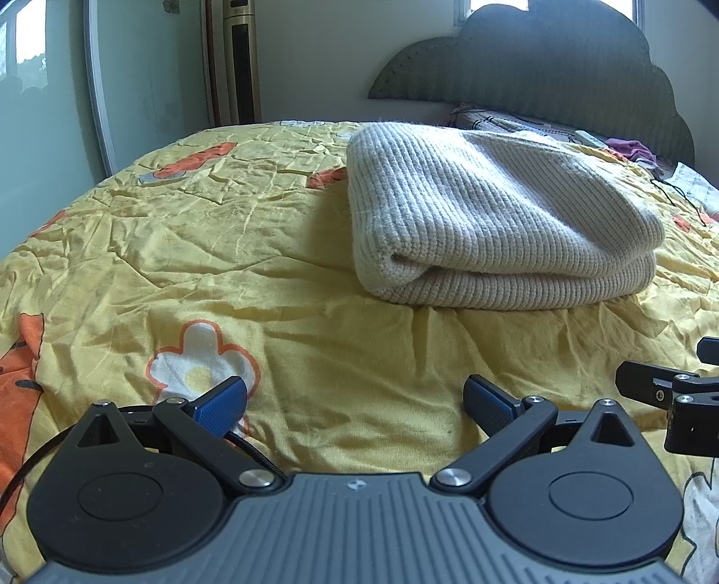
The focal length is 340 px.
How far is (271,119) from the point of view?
132.0 cm

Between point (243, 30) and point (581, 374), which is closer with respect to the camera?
point (581, 374)

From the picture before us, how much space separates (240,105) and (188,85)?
0.863 ft

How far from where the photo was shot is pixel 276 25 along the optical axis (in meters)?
1.063

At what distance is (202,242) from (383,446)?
21.4cm

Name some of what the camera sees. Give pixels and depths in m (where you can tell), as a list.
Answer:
- tall tower fan (241, 63): 1.016 m
- cream ribbed knit sweater (490, 220): 0.173 m
- yellow bedspread (234, 252): 0.240 m
- glass door (41, 90)

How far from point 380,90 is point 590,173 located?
133.4 centimetres

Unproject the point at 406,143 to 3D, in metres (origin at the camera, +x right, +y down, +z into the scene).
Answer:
(0.035, -0.109, 0.217)

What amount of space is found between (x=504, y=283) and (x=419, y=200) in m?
0.070

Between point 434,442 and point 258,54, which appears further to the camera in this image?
point 258,54

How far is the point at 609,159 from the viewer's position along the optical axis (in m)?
0.632

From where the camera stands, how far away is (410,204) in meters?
0.170

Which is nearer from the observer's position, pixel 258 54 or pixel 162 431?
pixel 162 431

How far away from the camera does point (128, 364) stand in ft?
0.492

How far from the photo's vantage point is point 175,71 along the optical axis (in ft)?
3.054

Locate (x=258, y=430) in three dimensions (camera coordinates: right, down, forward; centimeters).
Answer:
(-4.2, 5.7, 13.2)

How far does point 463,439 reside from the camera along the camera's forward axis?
0.127 meters

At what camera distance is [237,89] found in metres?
1.081
